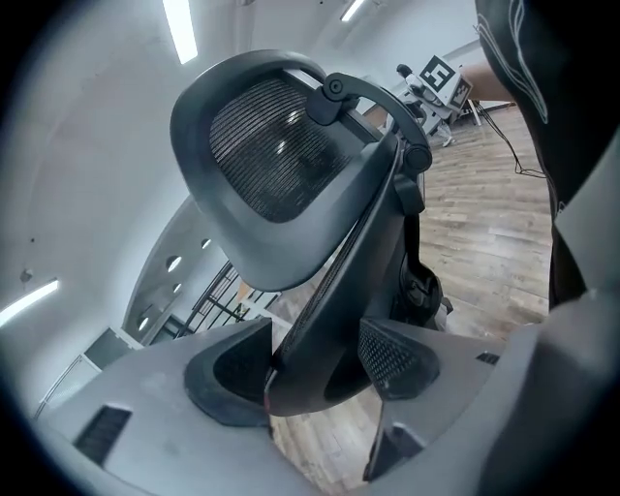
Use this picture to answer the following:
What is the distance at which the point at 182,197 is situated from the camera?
5.656 feet
